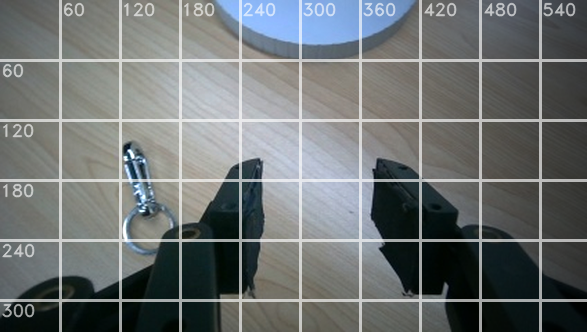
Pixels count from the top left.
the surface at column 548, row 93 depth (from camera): 21 cm
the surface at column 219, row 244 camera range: 7 cm
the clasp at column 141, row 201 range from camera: 17 cm
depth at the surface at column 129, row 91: 21 cm
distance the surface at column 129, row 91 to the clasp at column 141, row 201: 9 cm
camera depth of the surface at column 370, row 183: 19 cm
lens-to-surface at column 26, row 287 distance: 17 cm
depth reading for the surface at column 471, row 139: 20 cm
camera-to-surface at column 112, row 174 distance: 19 cm
